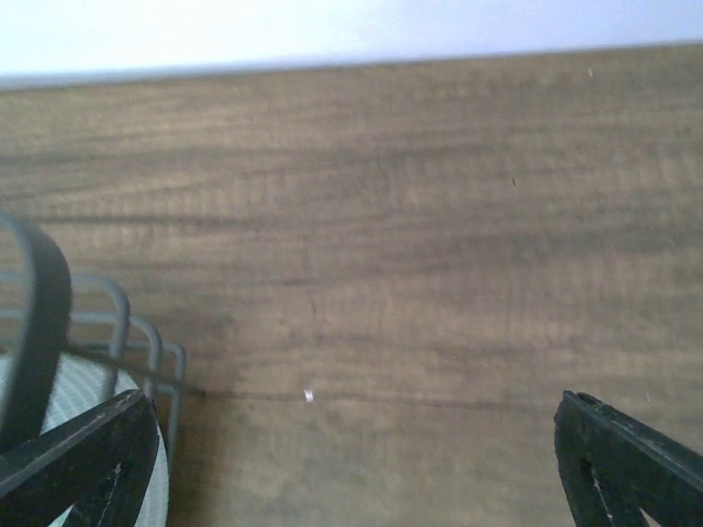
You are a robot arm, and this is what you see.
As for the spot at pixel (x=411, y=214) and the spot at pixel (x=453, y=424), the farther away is the spot at pixel (x=411, y=214).
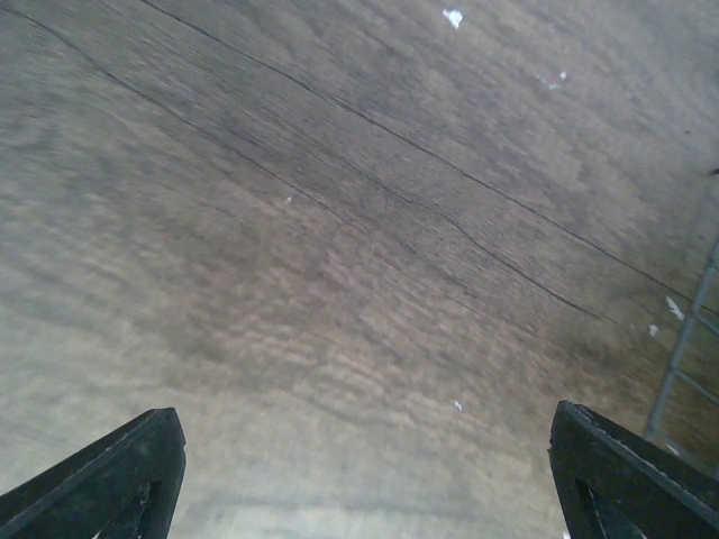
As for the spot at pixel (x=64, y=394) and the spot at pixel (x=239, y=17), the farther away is the spot at pixel (x=239, y=17).
